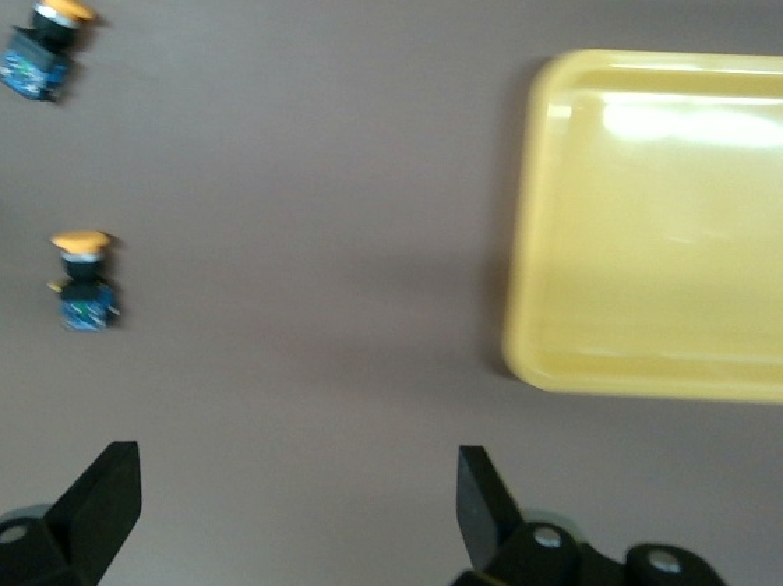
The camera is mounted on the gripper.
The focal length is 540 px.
TCP correction for the tray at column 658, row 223	273 millimetres to the right, 57 millimetres up
axial distance tip to the tray	279 millimetres
